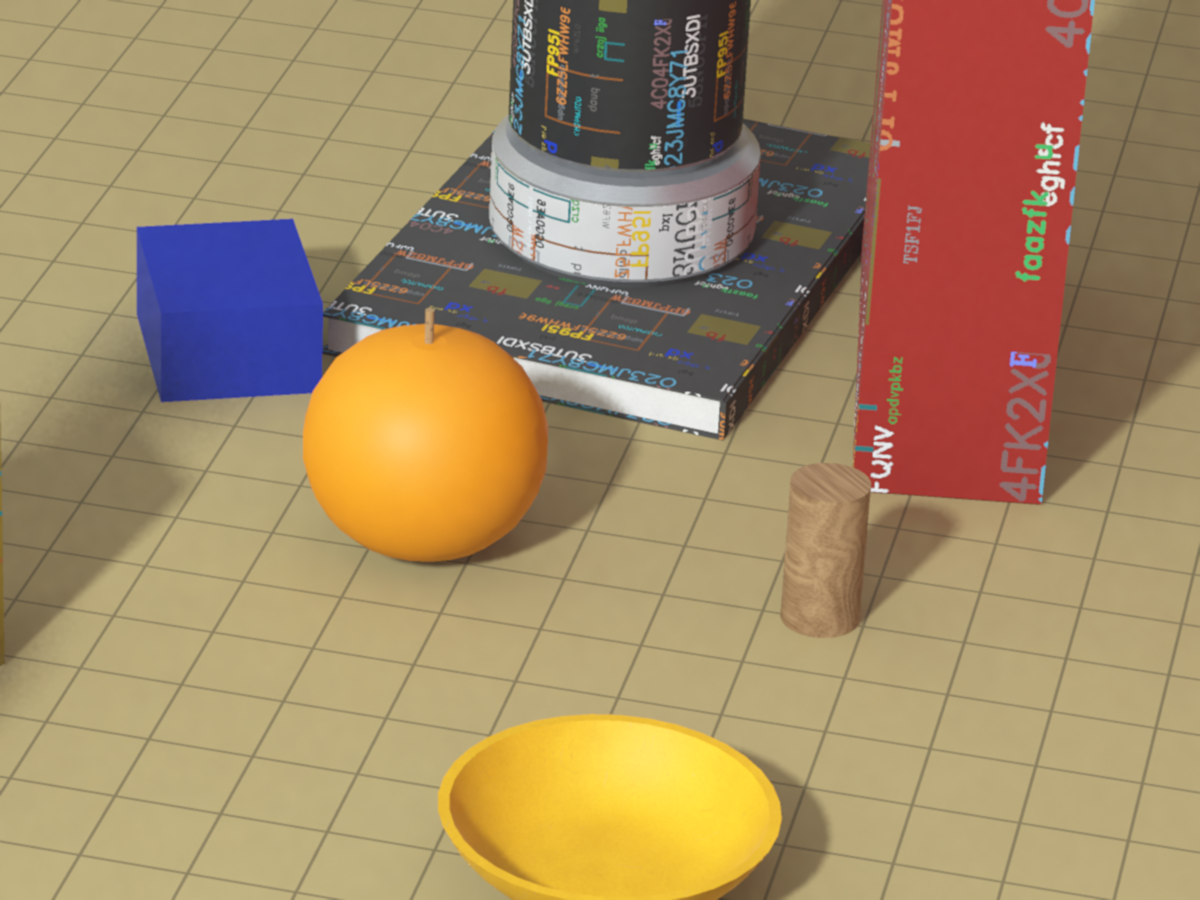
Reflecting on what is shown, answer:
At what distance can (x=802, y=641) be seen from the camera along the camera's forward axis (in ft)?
4.344

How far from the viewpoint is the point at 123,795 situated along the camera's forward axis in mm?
1240

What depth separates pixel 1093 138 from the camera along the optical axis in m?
1.625

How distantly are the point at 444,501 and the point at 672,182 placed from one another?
7.45 inches

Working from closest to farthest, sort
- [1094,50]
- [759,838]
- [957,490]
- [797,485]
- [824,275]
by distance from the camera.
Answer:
[759,838] < [797,485] < [957,490] < [824,275] < [1094,50]

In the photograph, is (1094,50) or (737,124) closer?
(737,124)

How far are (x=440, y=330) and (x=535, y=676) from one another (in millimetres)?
108

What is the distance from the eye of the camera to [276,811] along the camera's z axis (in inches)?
48.68

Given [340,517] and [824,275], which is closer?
[340,517]

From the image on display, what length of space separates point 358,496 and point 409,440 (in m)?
0.023

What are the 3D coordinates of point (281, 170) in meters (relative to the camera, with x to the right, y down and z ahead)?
(-0.106, -0.093, 1.573)

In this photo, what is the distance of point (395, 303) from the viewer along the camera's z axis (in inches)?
57.57

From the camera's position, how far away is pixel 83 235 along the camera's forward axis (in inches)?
60.02

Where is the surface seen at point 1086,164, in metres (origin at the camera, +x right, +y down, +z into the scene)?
(0.165, -0.097, 1.607)

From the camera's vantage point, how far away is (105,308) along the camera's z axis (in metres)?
1.481

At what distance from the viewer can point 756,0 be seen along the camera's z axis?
67.55 inches

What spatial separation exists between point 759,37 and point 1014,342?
0.341 m
